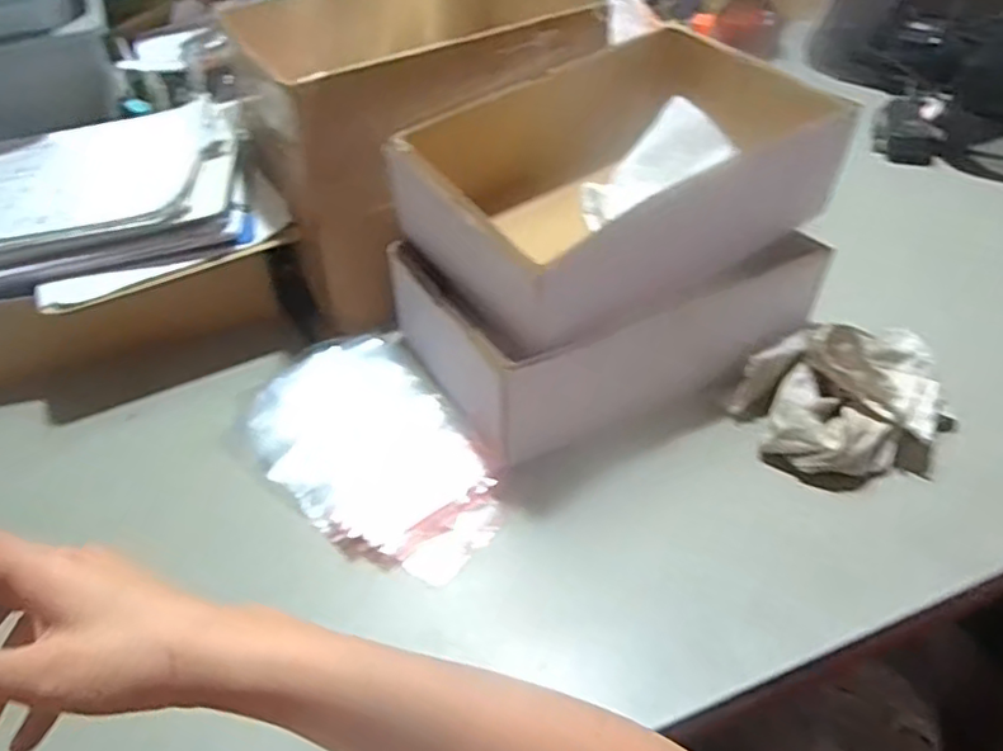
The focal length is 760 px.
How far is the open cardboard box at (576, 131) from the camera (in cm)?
61.5
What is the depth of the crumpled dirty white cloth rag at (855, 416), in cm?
58.1
